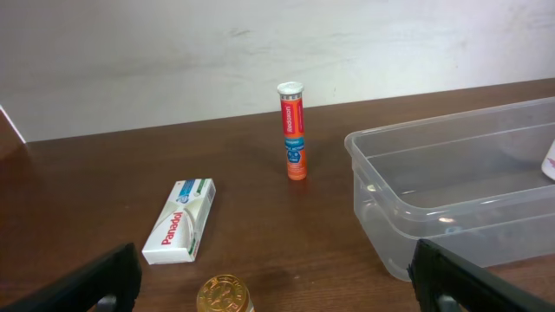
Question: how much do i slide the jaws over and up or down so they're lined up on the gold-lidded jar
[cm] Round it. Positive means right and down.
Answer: [-4, +11]

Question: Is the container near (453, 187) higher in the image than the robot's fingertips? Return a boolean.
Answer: true

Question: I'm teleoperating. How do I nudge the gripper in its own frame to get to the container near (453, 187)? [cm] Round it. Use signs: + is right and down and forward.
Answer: [+22, +12, +23]

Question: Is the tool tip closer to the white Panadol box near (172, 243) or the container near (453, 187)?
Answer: white Panadol box

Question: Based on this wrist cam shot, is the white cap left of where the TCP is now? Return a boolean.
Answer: false

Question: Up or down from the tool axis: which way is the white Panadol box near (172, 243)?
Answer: down

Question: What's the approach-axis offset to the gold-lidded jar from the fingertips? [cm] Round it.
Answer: 7

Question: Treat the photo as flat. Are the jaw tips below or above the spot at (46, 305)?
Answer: above

